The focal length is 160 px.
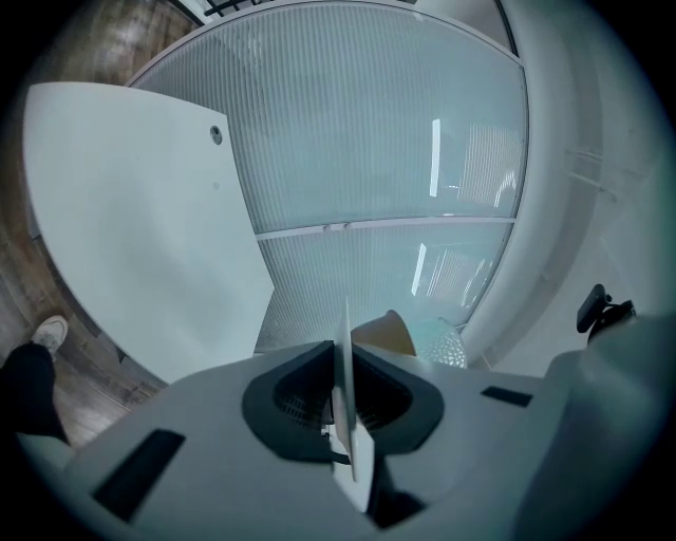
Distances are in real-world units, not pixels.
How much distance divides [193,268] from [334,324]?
101.2 centimetres

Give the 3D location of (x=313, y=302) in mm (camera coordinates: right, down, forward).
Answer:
(-169, 221, 1031)

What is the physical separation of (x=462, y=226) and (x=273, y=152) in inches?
43.07

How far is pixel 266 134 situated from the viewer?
0.512 metres

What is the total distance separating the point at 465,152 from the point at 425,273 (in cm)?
75.4

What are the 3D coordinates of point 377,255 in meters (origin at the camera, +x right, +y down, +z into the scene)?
(0.220, -0.081, 0.885)

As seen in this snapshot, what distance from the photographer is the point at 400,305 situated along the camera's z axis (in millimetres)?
1139

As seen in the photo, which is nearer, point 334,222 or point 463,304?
point 334,222

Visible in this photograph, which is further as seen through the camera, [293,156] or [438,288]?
[438,288]

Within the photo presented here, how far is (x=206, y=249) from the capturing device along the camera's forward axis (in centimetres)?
36.1

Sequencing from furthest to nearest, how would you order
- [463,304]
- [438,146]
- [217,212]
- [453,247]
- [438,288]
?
[463,304] → [438,288] → [453,247] → [438,146] → [217,212]

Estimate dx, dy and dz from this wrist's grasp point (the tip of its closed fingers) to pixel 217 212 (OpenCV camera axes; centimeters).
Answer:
(-38.2, -22.7, 29.5)

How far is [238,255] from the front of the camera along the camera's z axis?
520mm

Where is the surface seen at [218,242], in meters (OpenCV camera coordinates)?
(-0.365, -0.082, 0.412)

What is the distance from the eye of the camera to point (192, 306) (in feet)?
0.967

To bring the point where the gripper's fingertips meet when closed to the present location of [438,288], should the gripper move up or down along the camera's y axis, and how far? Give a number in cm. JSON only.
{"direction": "down", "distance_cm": 9.6}

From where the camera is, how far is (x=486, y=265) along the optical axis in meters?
1.019

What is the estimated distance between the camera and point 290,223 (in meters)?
0.742

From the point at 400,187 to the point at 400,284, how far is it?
611 millimetres

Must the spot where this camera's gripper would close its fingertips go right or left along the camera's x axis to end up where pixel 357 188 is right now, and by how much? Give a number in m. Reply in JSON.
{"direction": "right", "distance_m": 0.078}

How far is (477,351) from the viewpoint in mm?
2027

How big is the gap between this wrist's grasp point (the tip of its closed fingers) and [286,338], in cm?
131.6

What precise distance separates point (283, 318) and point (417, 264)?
0.989 meters

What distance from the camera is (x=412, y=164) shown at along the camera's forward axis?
0.627 m

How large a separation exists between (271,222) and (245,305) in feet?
1.353

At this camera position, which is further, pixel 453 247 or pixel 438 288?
pixel 438 288

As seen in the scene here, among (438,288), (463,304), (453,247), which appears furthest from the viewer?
(463,304)
